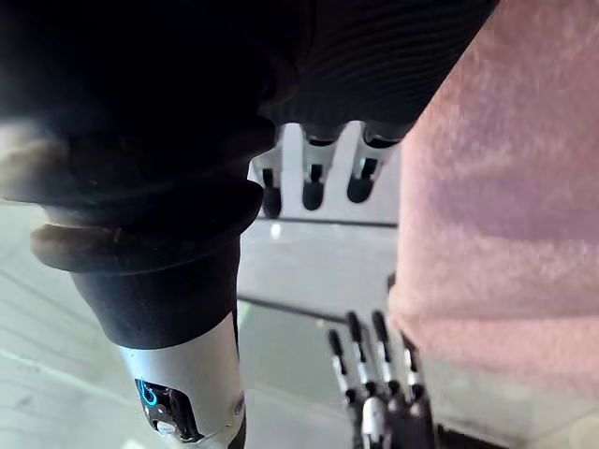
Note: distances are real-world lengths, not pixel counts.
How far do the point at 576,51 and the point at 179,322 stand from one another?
179 millimetres

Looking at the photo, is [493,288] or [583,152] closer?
[583,152]

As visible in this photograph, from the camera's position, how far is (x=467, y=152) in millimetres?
157

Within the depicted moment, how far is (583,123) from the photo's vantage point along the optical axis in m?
0.13

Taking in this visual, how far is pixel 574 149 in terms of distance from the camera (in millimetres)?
141

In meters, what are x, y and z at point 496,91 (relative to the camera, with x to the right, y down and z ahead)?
(0.096, -0.068, 0.132)

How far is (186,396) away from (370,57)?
0.10m

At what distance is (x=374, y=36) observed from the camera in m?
0.06

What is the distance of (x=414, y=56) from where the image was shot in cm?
6.9

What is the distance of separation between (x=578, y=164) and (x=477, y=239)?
7.1 cm

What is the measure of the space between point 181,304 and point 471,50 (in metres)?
0.15

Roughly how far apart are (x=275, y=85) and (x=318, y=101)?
0.03 m

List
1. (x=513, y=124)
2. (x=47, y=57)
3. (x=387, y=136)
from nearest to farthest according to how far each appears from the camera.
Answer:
(x=47, y=57) < (x=387, y=136) < (x=513, y=124)

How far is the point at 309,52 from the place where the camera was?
0.07m

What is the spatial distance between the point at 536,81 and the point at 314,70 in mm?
119

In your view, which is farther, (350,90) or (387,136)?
(387,136)

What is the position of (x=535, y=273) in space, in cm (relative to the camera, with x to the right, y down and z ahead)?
(17.3, 2.7, 20.1)

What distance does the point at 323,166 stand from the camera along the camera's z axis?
0.501 feet

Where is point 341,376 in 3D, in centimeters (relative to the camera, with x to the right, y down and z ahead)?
(5.5, 16.3, 32.7)

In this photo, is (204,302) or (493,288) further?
(493,288)

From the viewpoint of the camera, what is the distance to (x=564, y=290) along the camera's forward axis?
0.20 m

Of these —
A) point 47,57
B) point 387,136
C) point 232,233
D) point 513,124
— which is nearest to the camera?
point 47,57

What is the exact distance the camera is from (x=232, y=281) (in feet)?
0.26
